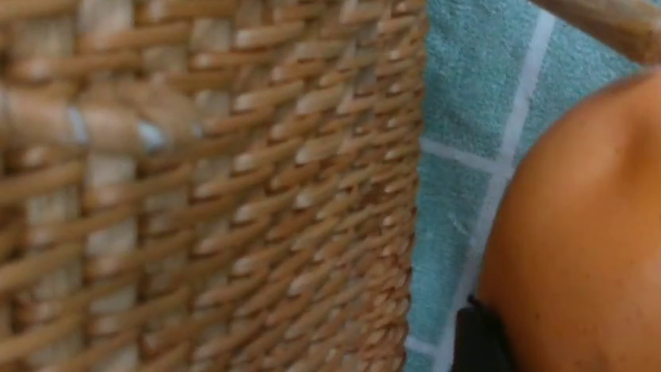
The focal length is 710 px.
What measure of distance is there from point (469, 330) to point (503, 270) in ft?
0.033

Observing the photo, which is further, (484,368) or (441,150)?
(441,150)

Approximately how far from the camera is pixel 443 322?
0.168 metres

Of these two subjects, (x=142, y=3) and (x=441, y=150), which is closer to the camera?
(x=142, y=3)

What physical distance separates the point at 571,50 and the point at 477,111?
0.076 ft

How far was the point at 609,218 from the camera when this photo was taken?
91mm

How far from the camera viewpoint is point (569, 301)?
0.092 meters

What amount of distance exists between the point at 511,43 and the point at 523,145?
0.85 inches

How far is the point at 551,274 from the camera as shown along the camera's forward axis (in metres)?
0.095

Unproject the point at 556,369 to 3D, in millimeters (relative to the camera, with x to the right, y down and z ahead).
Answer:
(30, 24, 93)

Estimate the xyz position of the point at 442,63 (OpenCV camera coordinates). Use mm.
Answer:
(24, -26, 152)

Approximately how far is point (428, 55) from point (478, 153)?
0.078ft

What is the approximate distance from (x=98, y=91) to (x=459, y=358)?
56 millimetres

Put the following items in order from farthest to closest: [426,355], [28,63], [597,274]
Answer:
[426,355] → [597,274] → [28,63]

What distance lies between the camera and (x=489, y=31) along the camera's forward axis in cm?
14.6

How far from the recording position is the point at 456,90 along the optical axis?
0.499 feet

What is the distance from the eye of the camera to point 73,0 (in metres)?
0.071

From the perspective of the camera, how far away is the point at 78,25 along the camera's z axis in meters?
0.072

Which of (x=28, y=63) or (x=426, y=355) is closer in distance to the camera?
(x=28, y=63)

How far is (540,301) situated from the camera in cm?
9.6

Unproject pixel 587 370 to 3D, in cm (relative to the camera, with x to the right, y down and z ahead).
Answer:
(3.3, 2.4, 8.9)

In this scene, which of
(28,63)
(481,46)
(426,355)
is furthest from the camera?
(426,355)
